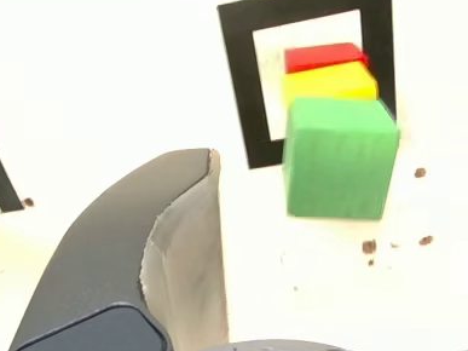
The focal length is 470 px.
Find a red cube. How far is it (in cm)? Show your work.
Pixel: (323, 58)
Endpoints: (284, 61), (364, 53)
Apparent size = sqrt((364 - 284)^2 + (61 - 53)^2) = 80 px
Physical size: about 4.2 cm
Depth = focal length * physical size / apparent size = 470 * 4.2 / 80 = 24.7 cm
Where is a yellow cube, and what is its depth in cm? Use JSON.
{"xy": [329, 84], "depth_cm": 22.1}
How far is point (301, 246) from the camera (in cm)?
34.7
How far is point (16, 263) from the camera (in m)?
0.378
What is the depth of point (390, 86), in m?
0.285
